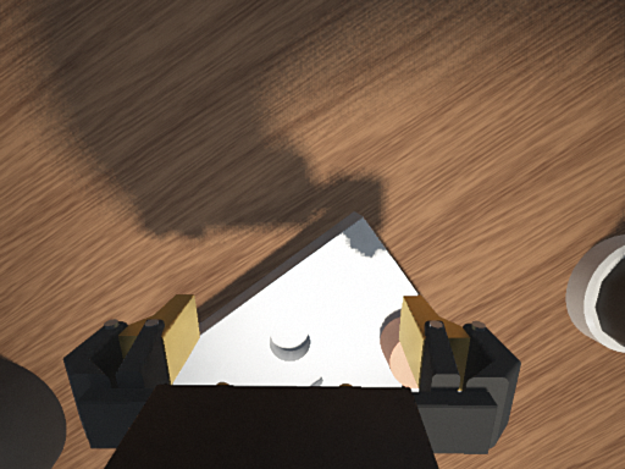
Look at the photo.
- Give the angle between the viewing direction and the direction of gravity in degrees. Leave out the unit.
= 10
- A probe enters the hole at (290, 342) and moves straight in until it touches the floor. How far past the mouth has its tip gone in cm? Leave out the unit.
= 1.4
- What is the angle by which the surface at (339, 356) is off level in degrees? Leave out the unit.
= 0
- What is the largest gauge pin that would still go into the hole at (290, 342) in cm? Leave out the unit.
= 2.8
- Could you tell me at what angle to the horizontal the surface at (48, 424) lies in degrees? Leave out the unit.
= 82
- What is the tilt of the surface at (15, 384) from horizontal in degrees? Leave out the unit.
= 82
